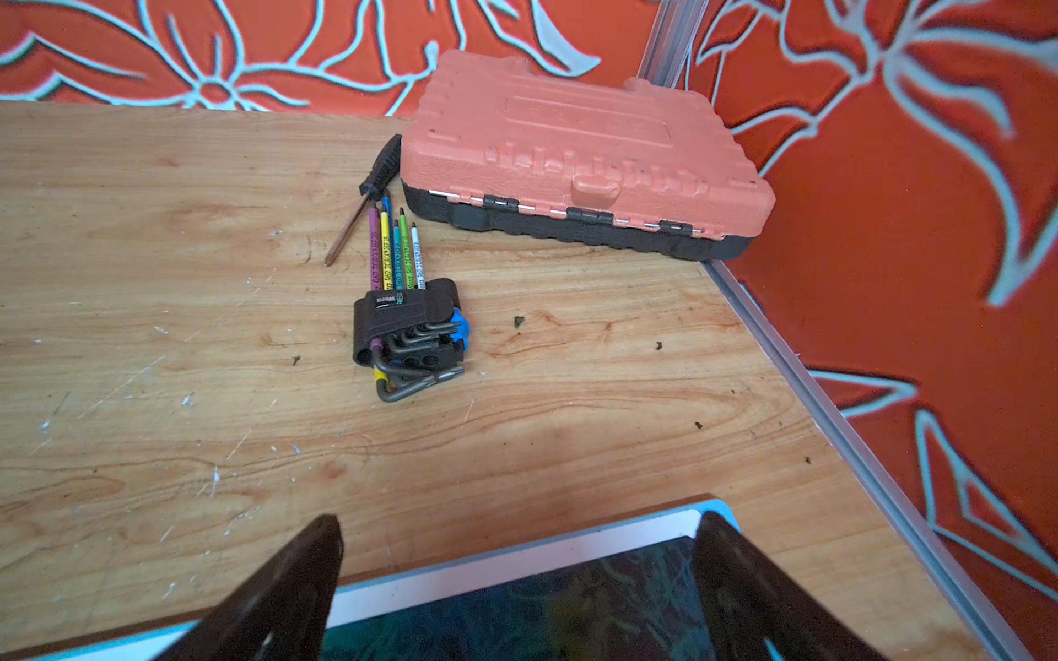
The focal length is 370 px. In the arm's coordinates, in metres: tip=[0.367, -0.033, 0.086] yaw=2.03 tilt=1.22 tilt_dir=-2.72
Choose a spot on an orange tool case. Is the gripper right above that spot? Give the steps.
Orange tool case: at (545, 157)
Going straight down, the gripper lands at: (505, 588)
Gap right in the image: about 0.014 m
Gap up in the image: about 0.216 m
Image right, in the arm's axes = (cos(yaw), sin(yaw)) = (cos(2.03), sin(2.03)) = (-0.443, 0.896)
Image up, in the arm's axes = (-sin(yaw), cos(yaw)) = (-0.896, -0.443)
Move = gap right * image right + gap up * image up = 0.014 * (-0.443, 0.896) + 0.216 * (-0.896, -0.443) = (-0.200, -0.083) m
Goal = tip + move = (0.367, -0.033) + (-0.200, -0.083) = (0.167, -0.116) m
Distance to move = sqrt((-0.200)^2 + (-0.083)^2) = 0.217 m
Lined up (within 0.02 m)? 0.217 >= 0.02, so no
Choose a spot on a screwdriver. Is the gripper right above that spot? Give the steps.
Screwdriver: at (387, 161)
Going straight down, the gripper lands at: (505, 588)
Gap right in the image: about -0.106 m
Gap up in the image: about 0.261 m
Image right, in the arm's axes = (cos(yaw), sin(yaw)) = (cos(2.03), sin(2.03)) = (-0.443, 0.896)
Image up, in the arm's axes = (-sin(yaw), cos(yaw)) = (-0.896, -0.443)
Move = gap right * image right + gap up * image up = -0.106 * (-0.443, 0.896) + 0.261 * (-0.896, -0.443) = (-0.187, -0.211) m
Goal = tip + move = (0.367, -0.033) + (-0.187, -0.211) = (0.180, -0.244) m
Distance to move = sqrt((-0.187)^2 + (-0.211)^2) = 0.282 m
Lined up (within 0.02 m)? 0.282 >= 0.02, so no
